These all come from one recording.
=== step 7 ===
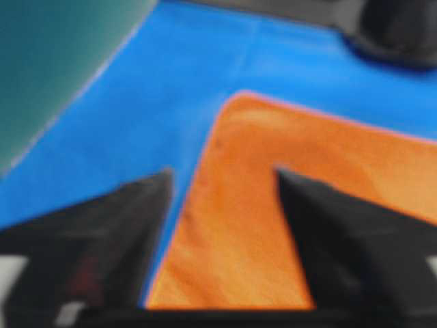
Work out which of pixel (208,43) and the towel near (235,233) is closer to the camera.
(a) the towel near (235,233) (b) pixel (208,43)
(a) the towel near (235,233)
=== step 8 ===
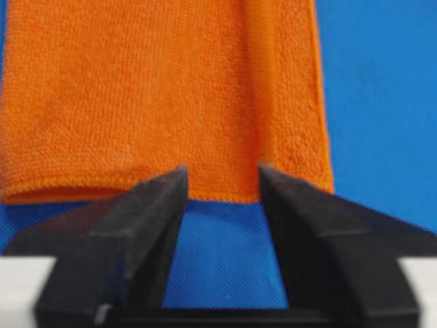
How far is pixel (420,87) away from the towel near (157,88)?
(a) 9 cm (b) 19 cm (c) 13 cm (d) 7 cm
(c) 13 cm
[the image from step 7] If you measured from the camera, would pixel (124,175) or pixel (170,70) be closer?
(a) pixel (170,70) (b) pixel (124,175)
(b) pixel (124,175)
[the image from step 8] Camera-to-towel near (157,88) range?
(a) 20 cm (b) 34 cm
(a) 20 cm
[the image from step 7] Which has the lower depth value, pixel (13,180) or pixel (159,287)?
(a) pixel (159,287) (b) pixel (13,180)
(a) pixel (159,287)
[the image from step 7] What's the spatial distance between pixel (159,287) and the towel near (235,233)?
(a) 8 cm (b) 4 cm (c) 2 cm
(a) 8 cm
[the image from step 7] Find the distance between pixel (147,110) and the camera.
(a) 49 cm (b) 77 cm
(a) 49 cm
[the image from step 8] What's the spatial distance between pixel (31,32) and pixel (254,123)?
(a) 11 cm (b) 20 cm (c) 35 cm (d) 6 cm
(a) 11 cm
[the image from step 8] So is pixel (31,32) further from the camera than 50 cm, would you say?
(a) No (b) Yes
(a) No
